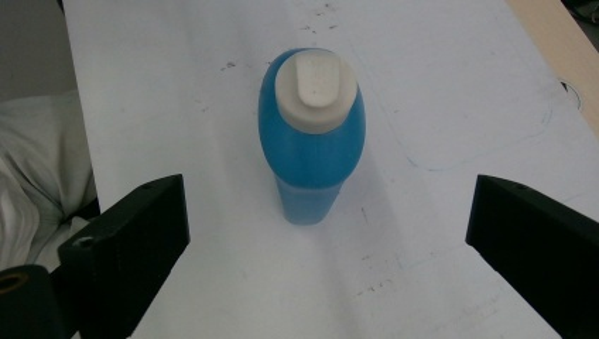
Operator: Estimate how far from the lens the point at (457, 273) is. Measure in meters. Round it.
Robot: 0.28 m
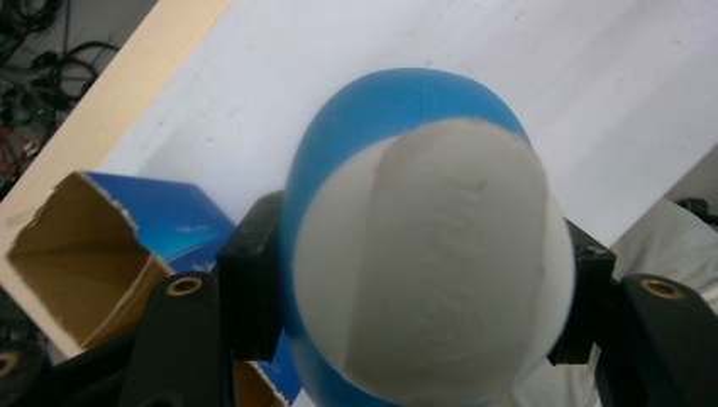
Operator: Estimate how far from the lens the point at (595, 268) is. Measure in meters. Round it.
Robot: 0.07 m
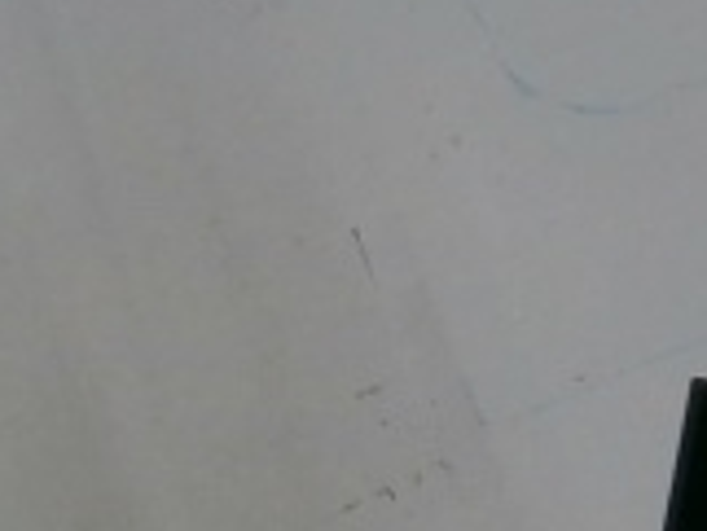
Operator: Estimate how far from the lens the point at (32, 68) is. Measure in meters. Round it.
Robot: 0.26 m
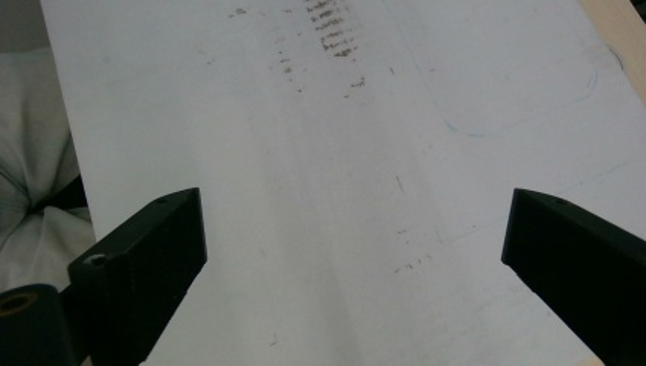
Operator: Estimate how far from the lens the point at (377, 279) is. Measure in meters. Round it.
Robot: 0.26 m
